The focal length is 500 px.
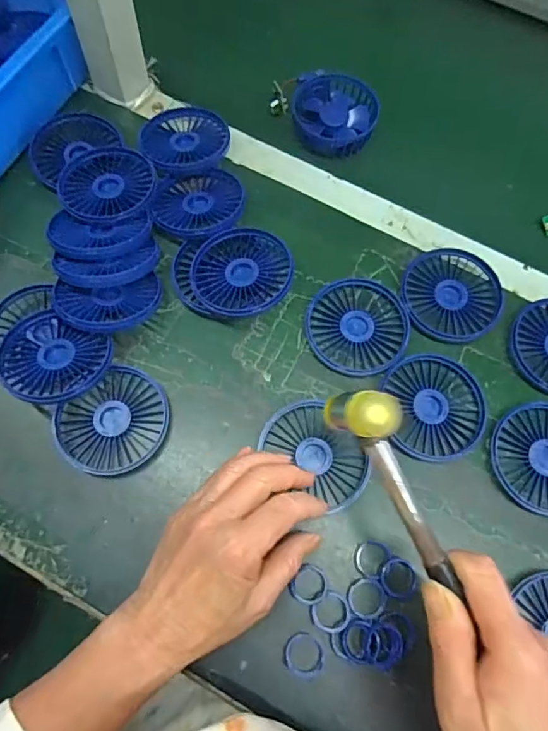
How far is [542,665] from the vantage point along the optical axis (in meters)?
0.253

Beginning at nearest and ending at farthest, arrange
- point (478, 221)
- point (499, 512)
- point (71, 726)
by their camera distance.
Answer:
point (71, 726) → point (499, 512) → point (478, 221)

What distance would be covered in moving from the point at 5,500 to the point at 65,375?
0.345ft

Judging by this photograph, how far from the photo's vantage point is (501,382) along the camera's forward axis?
1.390 ft

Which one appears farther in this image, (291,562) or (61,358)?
(61,358)

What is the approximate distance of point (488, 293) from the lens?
0.445 meters

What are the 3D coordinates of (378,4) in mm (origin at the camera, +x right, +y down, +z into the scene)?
(168, -580, 798)

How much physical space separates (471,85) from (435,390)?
66.9cm

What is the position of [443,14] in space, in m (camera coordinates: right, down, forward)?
(0.267, -0.554, 0.783)

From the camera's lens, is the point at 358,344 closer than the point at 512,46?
Yes

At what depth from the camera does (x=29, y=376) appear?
1.288 ft

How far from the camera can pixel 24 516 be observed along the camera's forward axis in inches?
14.97

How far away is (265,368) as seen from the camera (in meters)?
0.423

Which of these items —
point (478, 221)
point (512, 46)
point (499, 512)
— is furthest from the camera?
point (478, 221)

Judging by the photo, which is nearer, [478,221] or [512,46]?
[512,46]

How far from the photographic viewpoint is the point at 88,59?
18.57 inches

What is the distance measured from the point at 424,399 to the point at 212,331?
18.9 cm

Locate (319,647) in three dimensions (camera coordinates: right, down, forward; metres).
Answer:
(0.033, 0.201, 0.354)

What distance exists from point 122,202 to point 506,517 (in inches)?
16.46

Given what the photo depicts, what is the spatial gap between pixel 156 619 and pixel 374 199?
0.405 metres

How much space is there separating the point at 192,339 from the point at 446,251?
24.3cm

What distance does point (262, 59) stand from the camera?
85.9 centimetres

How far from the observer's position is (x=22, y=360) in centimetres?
39.9
